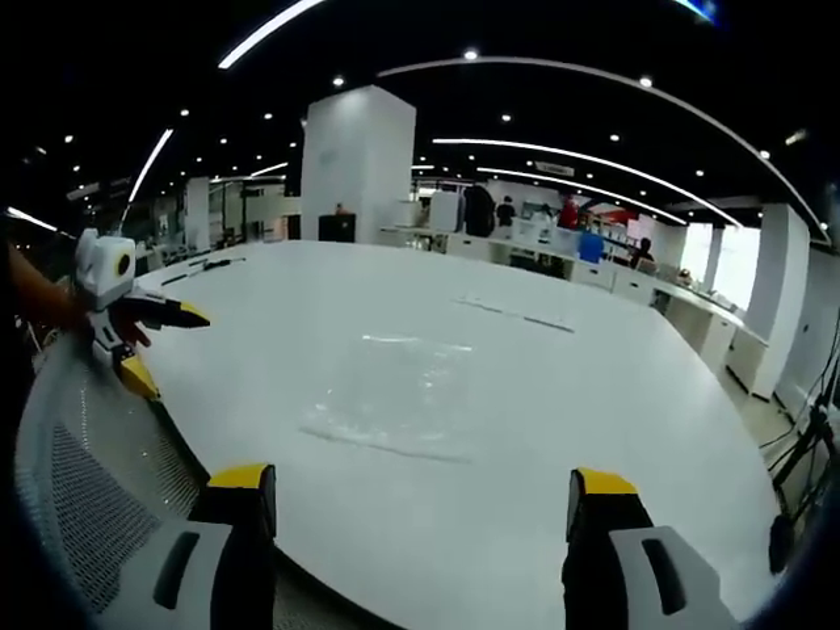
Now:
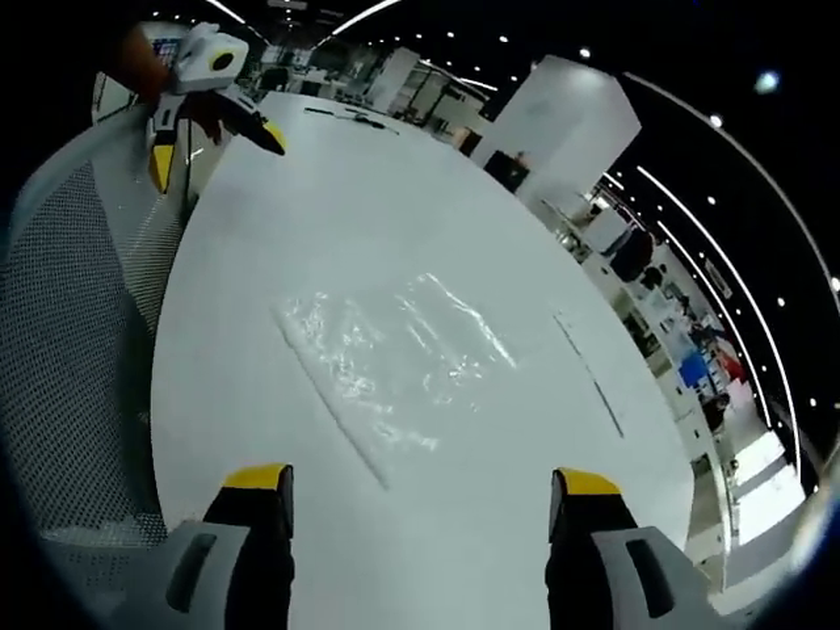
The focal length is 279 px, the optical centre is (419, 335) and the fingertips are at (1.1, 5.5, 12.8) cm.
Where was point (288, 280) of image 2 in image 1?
[290, 402]
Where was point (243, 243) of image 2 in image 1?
[234, 403]
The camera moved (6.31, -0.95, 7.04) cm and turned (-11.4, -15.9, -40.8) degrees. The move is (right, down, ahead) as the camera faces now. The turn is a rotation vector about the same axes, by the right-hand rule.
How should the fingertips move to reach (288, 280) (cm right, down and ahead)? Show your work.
Same point in image 1: (290, 402)
Lens distortion: small
With the camera's turn undone = (290, 402) rotated by (11.4, 15.9, 40.8) degrees = (377, 280)
Parallax in x = 377 - 288 = 89 px
Pixels from centre = 377 - 419 = -42 px
Depth = (focal length * move right - pixels from centre * move ahead) / parallax = (279 * 6.31 - (-42) * 7.04) / 89 = (1760.49 - (-295.68)) / 89 = 2056.17 / 89 = 23.1 cm
Right of the camera ~ -12.0 cm
Down from the camera ~ -5.1 cm
From the fingertips = (right, down, depth) - fingertips = (-12.0, -5.1, 23.1) - (1.1, 5.5, 12.8) = (-13.1, -10.6, 10.3) cm
Is that point where the fingertips would close? no
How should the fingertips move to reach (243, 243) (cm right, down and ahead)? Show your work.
Same point in image 1: (234, 403)
Lens distortion: large, but it mostly cancels out here
With the camera's turn undone = (234, 403) rotated by (11.4, 15.9, 40.8) degrees = (342, 250)
Parallax in x = 342 - 243 = 99 px
Pixels from centre = 342 - 419 = -77 px
Depth = (focal length * move right - pixels from centre * move ahead) / parallax = (279 * 6.31 - (-77) * 7.04) / 99 = (1760.49 - (-542.08)) / 99 = 2302.57 / 99 = 23.3 cm
Right of the camera ~ -18.1 cm
Down from the camera ~ -9.4 cm
From the fingertips = (right, down, depth) - fingertips = (-18.1, -9.4, 23.3) - (1.1, 5.5, 12.8) = (-19.2, -14.9, 10.5) cm
Is that point where the fingertips would close? no
